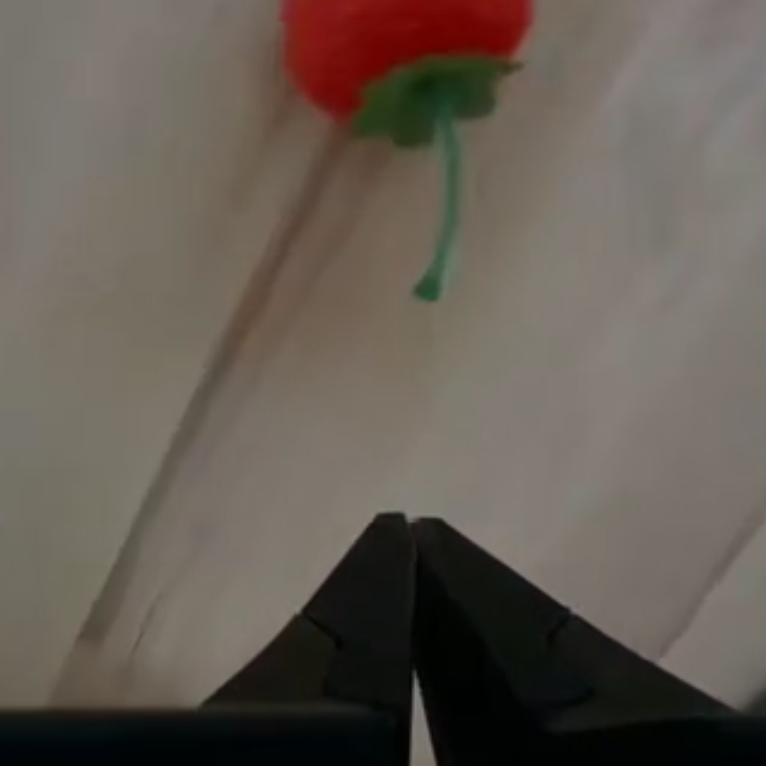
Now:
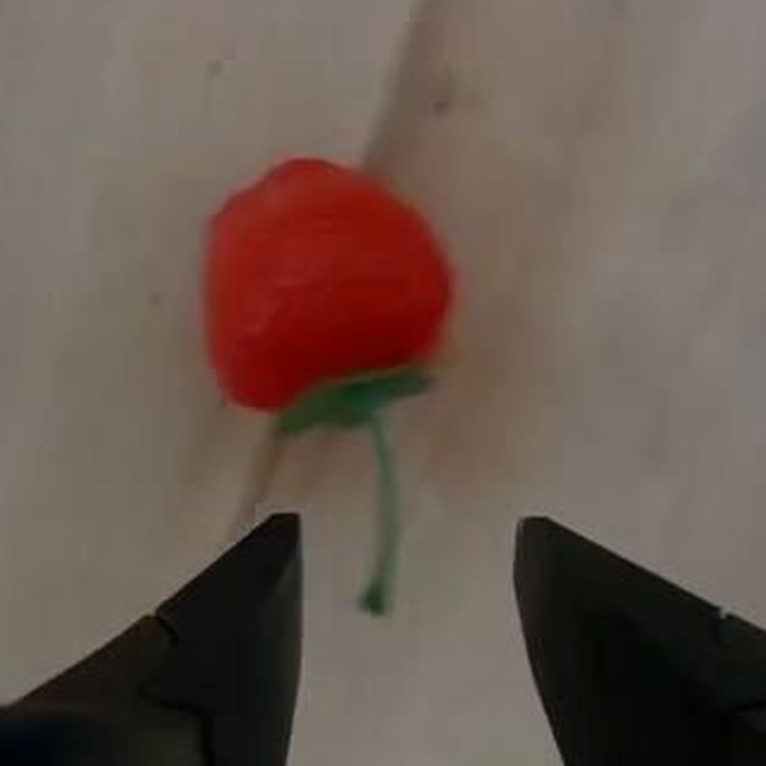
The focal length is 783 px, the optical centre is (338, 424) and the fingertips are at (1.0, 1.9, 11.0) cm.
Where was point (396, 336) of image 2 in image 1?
[484, 34]
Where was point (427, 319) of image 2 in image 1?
[511, 29]
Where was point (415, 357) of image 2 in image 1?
[502, 54]
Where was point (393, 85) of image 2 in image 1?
out of view
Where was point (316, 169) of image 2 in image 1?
out of view
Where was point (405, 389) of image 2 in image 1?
[469, 105]
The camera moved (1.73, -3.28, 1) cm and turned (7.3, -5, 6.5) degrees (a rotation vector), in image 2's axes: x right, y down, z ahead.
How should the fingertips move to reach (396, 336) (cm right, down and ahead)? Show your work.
Same point in image 1: (484, 34)
Lens distortion: small
With the camera's turn undone = (484, 34) rotated by (-7.3, 5, -6.5) degrees = (508, 129)
Disparity in y = 129 - 336 = -207 px
Pixels from centre = 129 - 424 = -295 px
Depth = (focal length · move down - pixels from centre · move ahead) / disparity = (783 · (-3.28) - (-295) · 1) / (-207) = (-2568.24 - (-295)) / (-207) = -2273.24 / (-207) = 11.0 cm
Right of the camera = (x - centre x) · depth / focal length = (396 - 338) · 11.0 / 783 = 0.8 cm
Down from the camera = (y - centre y) · depth / focal length = (336 - 424) · 11.0 / 783 = -1.2 cm
From the fingertips = (right, down, depth) - fingertips = (0.8, -1.2, 11.0) - (1.0, 1.9, 11.0) = (-0.2, -3.1, 0.0) cm
Between the fingers? no
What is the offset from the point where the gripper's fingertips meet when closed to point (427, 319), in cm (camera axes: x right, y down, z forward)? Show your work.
Same point in image 1: (511, 29)
Lens distortion: small
With the camera's turn undone = (511, 29) rotated by (-7.3, 5, -6.5) degrees = (533, 121)
Disparity in y = 121 - 319 = -198 px
Pixels from centre = 121 - 424 = -303 px
Depth = (focal length · move down - pixels from centre · move ahead) / disparity = (783 · (-3.28) - (-303) · 1) / (-198) = (-2568.24 - (-303)) / (-198) = -2265.24 / (-198) = 11.4 cm
Right of the camera = (x - centre x) · depth / focal length = (427 - 338) · 11.4 / 783 = 1.3 cm
Down from the camera = (y - centre y) · depth / focal length = (319 - 424) · 11.4 / 783 = -1.5 cm
From the fingertips = (right, down, depth) - fingertips = (1.3, -1.5, 11.4) - (1.0, 1.9, 11.0) = (0.3, -3.4, 0.4) cm
Between the fingers? no
